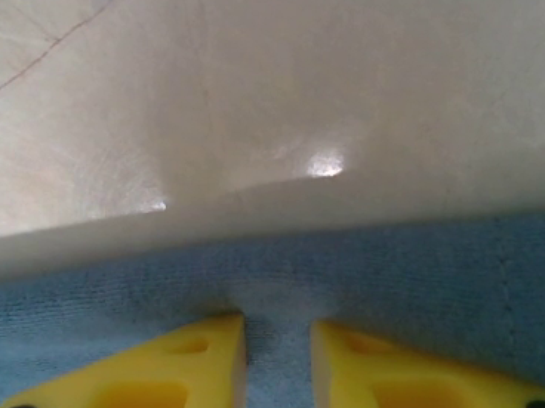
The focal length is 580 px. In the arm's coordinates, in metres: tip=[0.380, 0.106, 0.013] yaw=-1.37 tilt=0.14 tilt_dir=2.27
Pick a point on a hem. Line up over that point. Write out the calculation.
Hem: at (276, 337)
Where the gripper would land: (277, 343)
Gap right in the picture ~ 0.001 m
Gap up in the picture ~ 0.008 m
Picture right, in the arm's axes = (cos(yaw), sin(yaw)) = (cos(-1.37), sin(-1.37)) = (0.199, -0.980)
Picture up, in the arm's axes = (-sin(yaw), cos(yaw)) = (0.980, 0.199)
Move = gap right * picture right + gap up * picture up = 0.001 * (0.199, -0.980) + 0.008 * (0.980, 0.199) = (0.008, 0.001) m
Target = tip + move = (0.380, 0.106) + (0.008, 0.001) = (0.388, 0.107) m
Length of the move = sqrt(0.008**2 + 0.001**2) = 0.008 m
Lined up before the move (within 0.02 m)? 0.008 < 0.02, so yes
